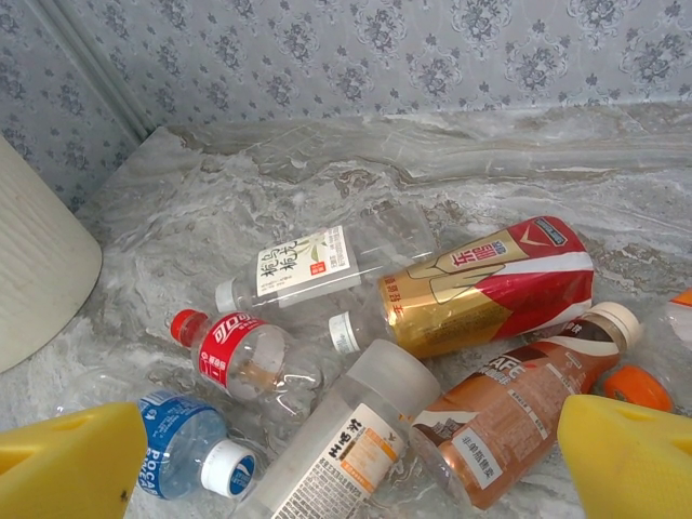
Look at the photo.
Is the bottles at (x=242, y=350) positioned to the left or right of the gripper in this frame? Format: JSON
=> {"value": "left"}
Is the frosted bottle at (x=357, y=431) left or right of the gripper, and by how much? Use centimetres. Format: JSON Use signs: + is right.
=> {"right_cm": 0.5}
Which way in the onboard image, up or down, gets the tool pointing at the frosted bottle at (x=357, y=431)? Format: JSON
=> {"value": "down"}
